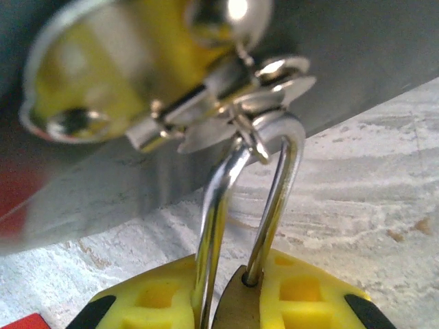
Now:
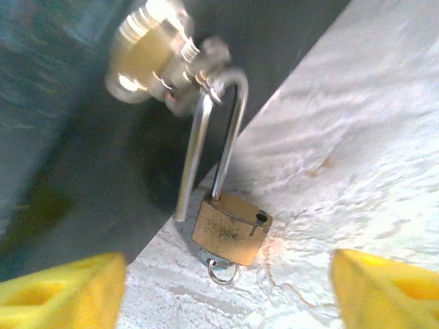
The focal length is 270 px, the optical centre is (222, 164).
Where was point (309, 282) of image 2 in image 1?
out of view
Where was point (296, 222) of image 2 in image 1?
hidden
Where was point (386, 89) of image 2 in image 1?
out of view
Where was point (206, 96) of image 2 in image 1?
moved
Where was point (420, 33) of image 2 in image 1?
out of view
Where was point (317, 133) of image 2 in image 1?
[412, 182]
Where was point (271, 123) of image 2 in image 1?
[343, 157]
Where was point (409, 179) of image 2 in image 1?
out of view
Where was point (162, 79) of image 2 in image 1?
moved
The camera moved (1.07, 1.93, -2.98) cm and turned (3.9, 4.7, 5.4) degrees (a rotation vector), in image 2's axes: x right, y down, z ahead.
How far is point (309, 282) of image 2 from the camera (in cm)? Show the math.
Match in image 1: out of view, so can't triangulate
Depth by eye ≈ 11.4 cm
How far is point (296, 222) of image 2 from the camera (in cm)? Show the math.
Match in image 1: hidden, so can't triangulate
Depth by eye ≈ 11.7 cm
